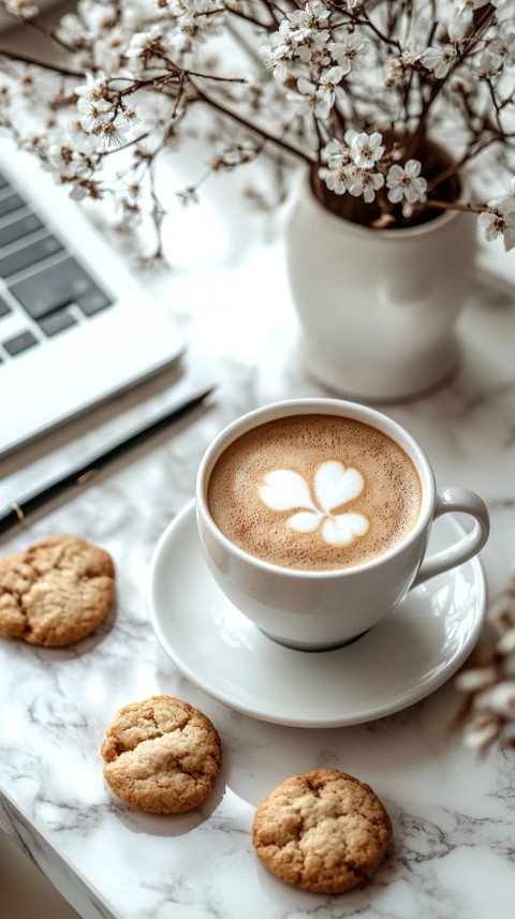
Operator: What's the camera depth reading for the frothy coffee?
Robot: I'd say 646 mm.
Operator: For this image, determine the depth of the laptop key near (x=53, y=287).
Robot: It's 804 mm away.
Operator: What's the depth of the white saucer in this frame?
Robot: 661 mm, roughly.
